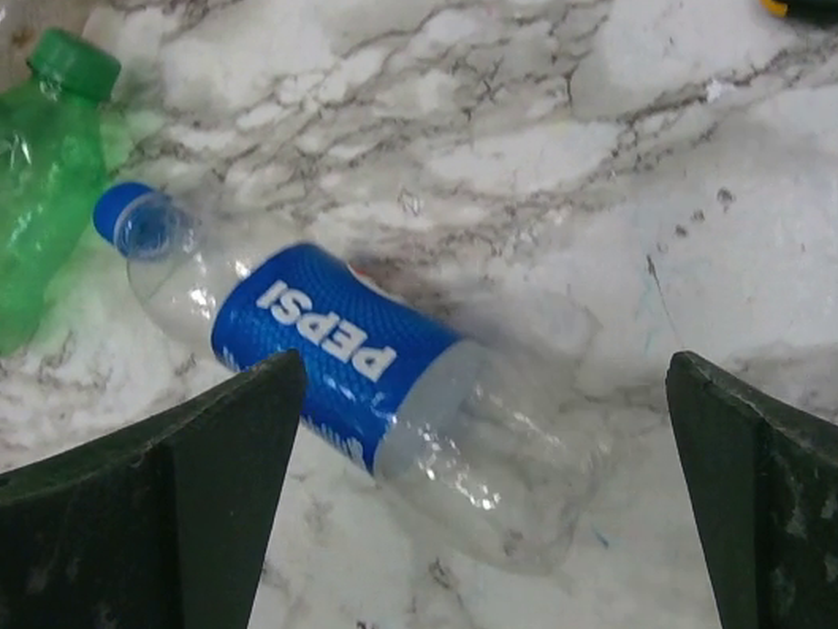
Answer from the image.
> From the viewpoint of someone facing the lens, which side is the blue-capped Pepsi bottle near <441, 414> on when compared to the green bottle near <49, 144>, left or right?
left
> If this shot were printed on clear film and looked at from the back, would the blue-capped Pepsi bottle near <441, 414> appear on the left or right of the green bottle near <49, 144>?
left
